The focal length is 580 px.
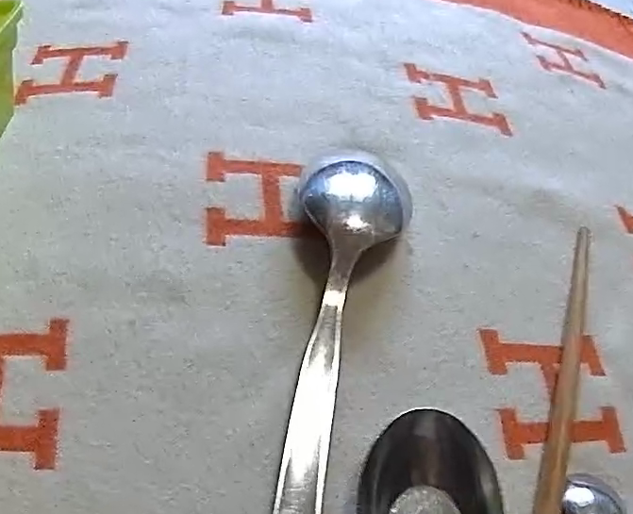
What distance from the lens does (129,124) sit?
0.217m

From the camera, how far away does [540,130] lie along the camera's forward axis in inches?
10.28

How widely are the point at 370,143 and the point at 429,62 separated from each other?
0.079 meters

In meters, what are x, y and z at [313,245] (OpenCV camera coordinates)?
(-0.001, -0.004, 0.192)

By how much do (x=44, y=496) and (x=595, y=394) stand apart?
6.83 inches

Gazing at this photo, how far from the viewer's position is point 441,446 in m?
0.148

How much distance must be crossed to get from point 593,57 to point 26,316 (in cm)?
34.5

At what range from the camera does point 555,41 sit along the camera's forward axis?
33.1 centimetres

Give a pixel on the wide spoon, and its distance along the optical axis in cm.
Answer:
(432, 498), 14.2 cm

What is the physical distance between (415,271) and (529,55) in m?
0.191

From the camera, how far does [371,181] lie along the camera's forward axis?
205 millimetres

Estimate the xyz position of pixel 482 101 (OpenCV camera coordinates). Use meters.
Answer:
(0.075, -0.078, 0.266)

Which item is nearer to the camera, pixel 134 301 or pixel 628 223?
pixel 134 301

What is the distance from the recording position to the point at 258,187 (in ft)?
0.671

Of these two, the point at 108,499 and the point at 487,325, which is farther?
the point at 487,325

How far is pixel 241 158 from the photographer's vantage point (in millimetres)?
212

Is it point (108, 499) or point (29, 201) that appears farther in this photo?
point (29, 201)

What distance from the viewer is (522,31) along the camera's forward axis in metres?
0.327
